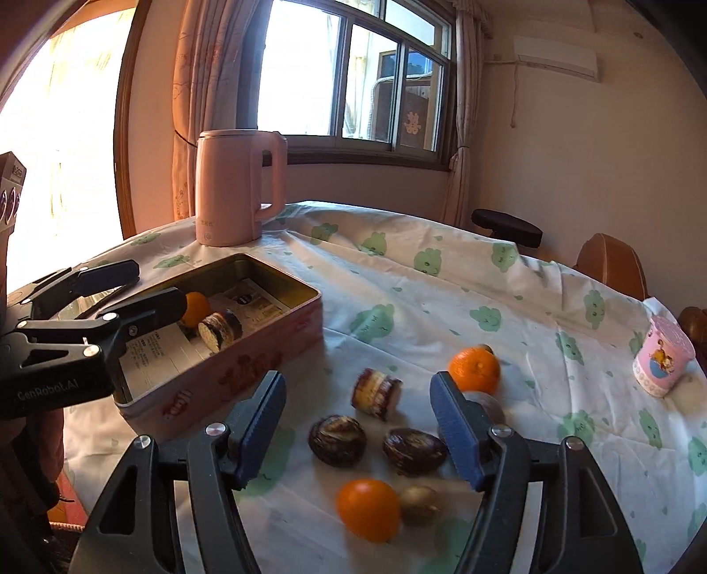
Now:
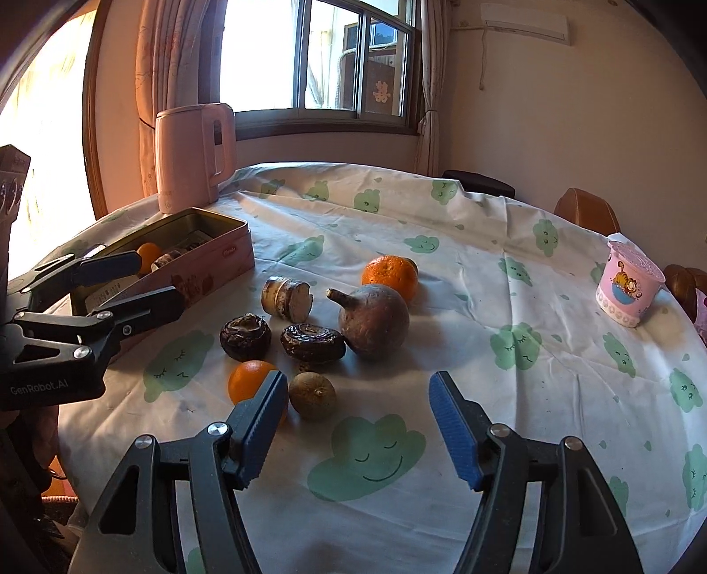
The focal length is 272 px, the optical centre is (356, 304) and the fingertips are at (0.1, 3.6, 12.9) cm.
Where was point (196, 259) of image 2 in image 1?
[266, 336]
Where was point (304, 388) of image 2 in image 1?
[421, 506]
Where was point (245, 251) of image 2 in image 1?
[317, 324]
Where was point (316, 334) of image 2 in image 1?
[423, 447]
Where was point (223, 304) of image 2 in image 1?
[298, 390]
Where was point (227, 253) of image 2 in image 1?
[299, 328]
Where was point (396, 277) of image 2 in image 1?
[487, 377]
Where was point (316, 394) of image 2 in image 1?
[431, 510]
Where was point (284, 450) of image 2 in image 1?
[392, 555]
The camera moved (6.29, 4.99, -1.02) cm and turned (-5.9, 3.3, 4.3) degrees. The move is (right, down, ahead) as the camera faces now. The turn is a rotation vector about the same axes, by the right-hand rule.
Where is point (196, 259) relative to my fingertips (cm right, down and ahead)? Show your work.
Match in image 1: (266, 336)
Lens distortion: too large to triangulate
Estimated depth ≈ 20.8 cm
Right of the camera ≈ -14.2 cm
Down from the camera ≈ -4.0 cm
From the fingertips = (right, down, depth) − fingertips = (-14.2, -4.0, 20.8) − (0.1, 3.6, 12.9) = (-14.3, -7.6, 7.9) cm
If I closed now, would that point be between the fingertips? no
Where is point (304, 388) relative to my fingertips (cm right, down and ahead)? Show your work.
Match in image 1: (421, 506)
Lens distortion: too large to triangulate
Estimated depth ≈ 13.8 cm
Right of the camera ≈ -2.8 cm
Down from the camera ≈ 4.5 cm
From the fingertips = (right, down, depth) − fingertips = (-2.8, 4.5, 13.8) − (0.1, 3.6, 12.9) = (-2.9, 0.9, 0.9) cm
If I closed now, would that point be between the fingertips? maybe
